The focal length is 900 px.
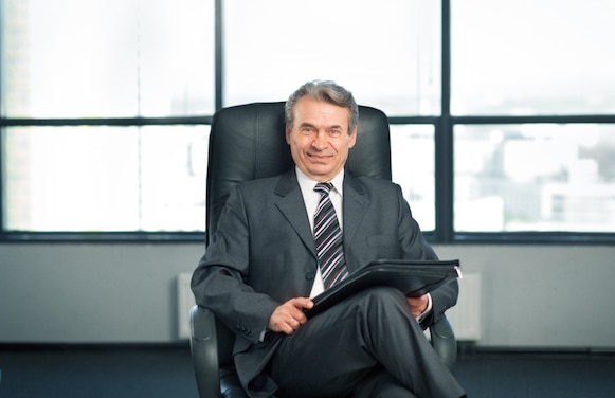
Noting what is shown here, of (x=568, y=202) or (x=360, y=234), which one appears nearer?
(x=360, y=234)

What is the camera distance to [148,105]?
4474mm

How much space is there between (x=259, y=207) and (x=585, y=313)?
2304 millimetres

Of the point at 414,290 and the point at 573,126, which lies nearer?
the point at 414,290

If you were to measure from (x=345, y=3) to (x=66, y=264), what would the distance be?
188cm

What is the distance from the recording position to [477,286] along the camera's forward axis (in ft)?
13.9

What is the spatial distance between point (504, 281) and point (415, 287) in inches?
86.7

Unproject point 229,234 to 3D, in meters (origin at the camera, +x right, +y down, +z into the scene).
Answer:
(-0.22, 0.10, 2.56)

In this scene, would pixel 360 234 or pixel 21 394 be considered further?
pixel 21 394

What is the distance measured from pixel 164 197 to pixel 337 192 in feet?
6.37

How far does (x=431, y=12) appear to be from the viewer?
4402 mm

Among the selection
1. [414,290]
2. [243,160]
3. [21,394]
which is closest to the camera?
[414,290]

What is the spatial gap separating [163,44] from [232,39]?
0.35 meters

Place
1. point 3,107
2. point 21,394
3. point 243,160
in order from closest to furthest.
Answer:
1. point 243,160
2. point 21,394
3. point 3,107

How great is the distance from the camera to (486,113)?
4391 mm

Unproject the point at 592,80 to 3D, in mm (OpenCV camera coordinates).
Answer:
(1381, -573, 4349)

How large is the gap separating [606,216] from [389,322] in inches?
103

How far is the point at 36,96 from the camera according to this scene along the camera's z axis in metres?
4.52

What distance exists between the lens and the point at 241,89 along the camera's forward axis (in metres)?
4.47

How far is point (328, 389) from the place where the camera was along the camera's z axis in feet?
7.16

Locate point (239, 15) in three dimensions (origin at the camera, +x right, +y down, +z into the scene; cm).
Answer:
(-34, -91, 444)

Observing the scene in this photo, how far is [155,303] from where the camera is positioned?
4.40m

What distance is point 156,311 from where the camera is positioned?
4.40 m
